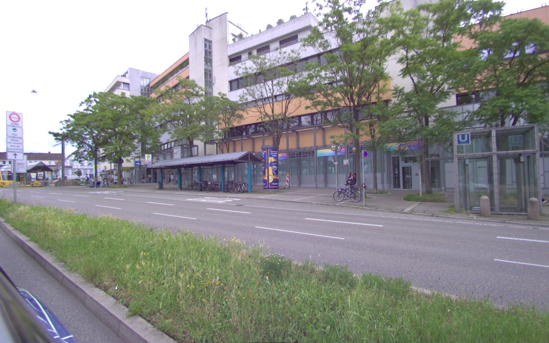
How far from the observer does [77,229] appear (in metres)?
6.22

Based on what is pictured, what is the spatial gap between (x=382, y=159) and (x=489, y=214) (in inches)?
586

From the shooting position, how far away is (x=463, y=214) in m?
11.8

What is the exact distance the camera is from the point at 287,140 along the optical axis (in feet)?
104

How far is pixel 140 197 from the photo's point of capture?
953 inches

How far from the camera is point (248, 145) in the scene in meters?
38.1

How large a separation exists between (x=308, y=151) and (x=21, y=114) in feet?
84.3

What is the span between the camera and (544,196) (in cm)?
1083

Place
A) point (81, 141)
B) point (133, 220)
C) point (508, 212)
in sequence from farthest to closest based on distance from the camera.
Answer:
point (81, 141)
point (508, 212)
point (133, 220)

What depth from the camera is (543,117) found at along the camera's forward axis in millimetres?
12283

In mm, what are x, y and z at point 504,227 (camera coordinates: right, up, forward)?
(7735, -1833, 9434)

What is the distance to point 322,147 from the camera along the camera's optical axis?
30814 millimetres

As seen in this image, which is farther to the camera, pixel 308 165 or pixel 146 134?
pixel 146 134

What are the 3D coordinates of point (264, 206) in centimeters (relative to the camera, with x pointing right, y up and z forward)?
(-33, -211, 1714)

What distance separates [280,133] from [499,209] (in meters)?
19.6

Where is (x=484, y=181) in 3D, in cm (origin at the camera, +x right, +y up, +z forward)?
(1759, -89, 2338)

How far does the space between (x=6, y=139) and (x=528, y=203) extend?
21.7 metres

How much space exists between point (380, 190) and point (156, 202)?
1982 centimetres

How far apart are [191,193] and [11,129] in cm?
1712

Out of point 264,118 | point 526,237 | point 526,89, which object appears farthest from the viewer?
point 264,118

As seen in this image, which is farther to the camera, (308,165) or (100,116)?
(100,116)

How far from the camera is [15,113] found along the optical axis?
39.9 feet

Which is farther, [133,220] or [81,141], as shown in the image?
[81,141]
